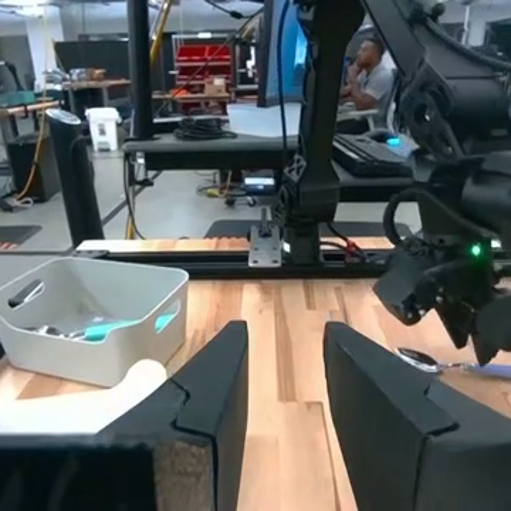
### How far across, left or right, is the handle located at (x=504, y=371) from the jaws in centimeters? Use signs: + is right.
25.2

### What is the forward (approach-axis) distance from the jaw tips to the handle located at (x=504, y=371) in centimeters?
30.1

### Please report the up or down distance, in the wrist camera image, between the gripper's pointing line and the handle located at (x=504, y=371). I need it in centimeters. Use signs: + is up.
-20.9

